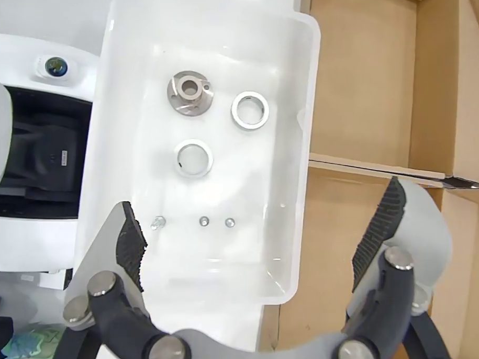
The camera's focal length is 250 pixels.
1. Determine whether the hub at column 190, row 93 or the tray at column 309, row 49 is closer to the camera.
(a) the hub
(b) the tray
(b) the tray
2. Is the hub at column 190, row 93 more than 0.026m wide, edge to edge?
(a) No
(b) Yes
(b) Yes
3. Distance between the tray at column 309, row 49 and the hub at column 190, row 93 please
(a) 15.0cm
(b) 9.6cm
(a) 15.0cm
